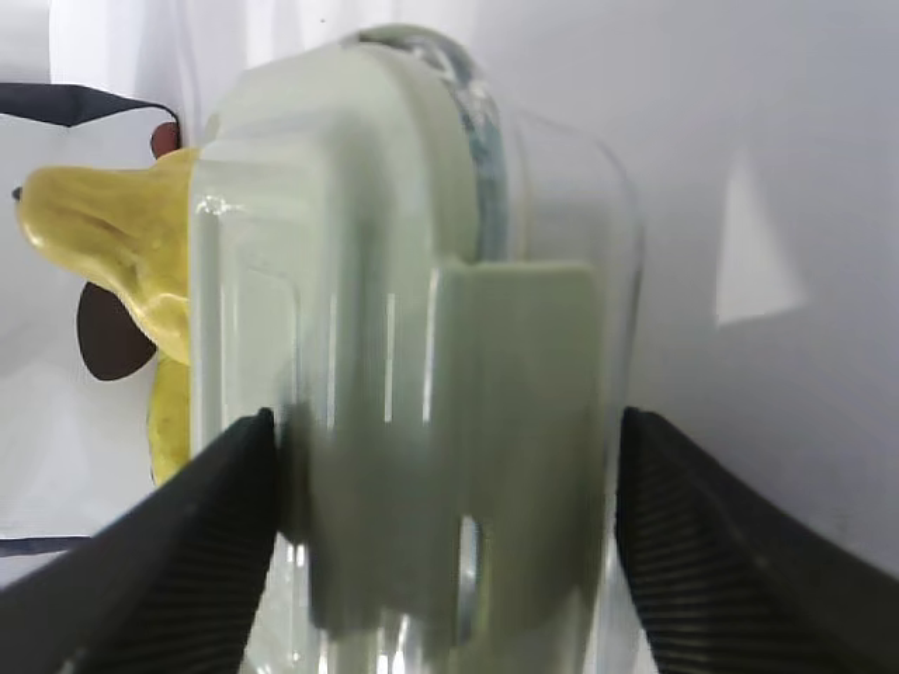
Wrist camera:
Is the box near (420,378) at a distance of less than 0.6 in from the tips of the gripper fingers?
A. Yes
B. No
B.
